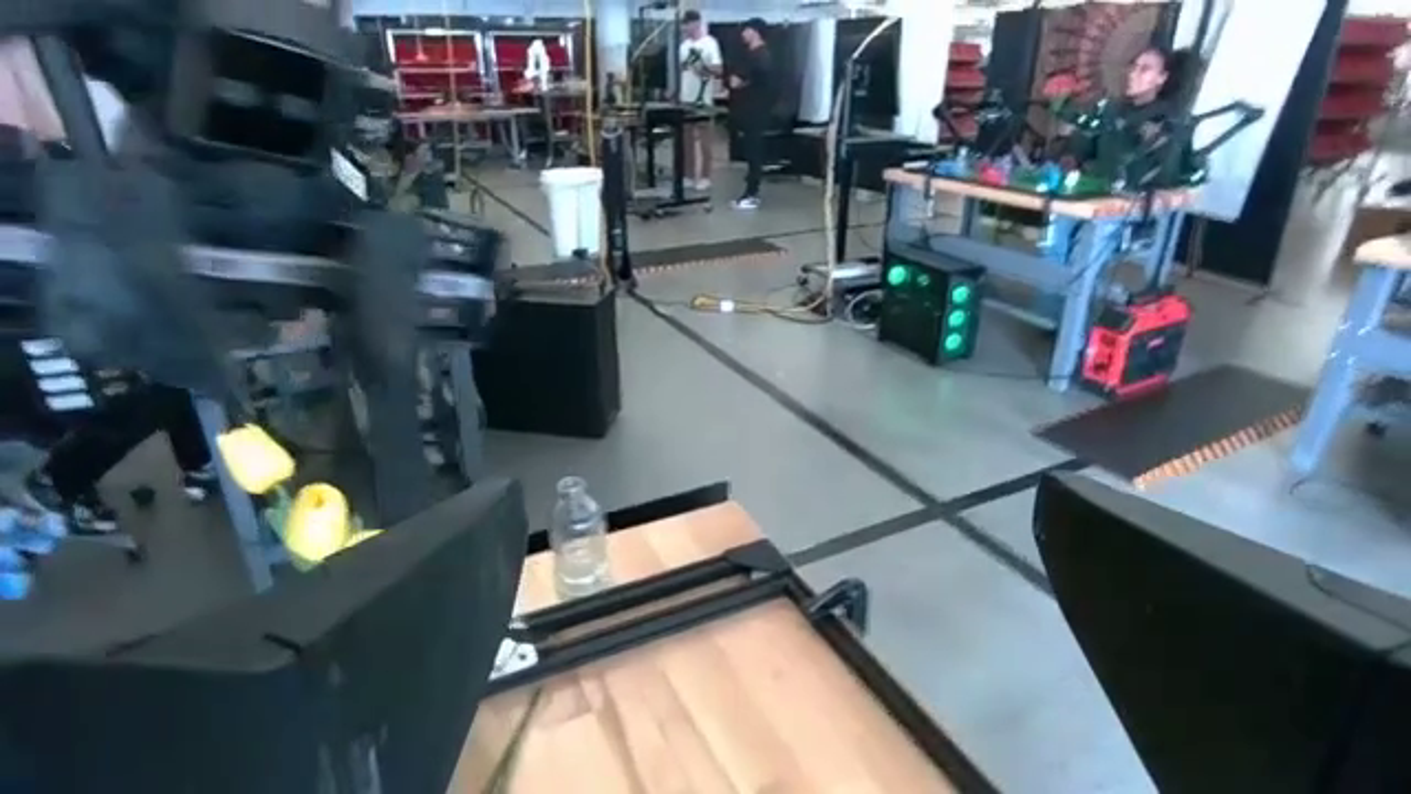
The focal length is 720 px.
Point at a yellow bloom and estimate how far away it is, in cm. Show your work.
Pixel: (320, 521)
Edges: (285, 538), (346, 507)
Apparent size = √((346 − 285)² + (538 − 507)²) = 68 px
Real size ≈ 3.7 cm
Distance = focal length × real size / apparent size = 720 × 3.7 / 68 = 39.2 cm
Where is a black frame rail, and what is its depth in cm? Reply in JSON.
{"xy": [741, 581], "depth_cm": 80.3}
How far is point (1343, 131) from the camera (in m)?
4.171
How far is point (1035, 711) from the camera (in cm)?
166.8
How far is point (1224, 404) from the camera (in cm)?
315.6
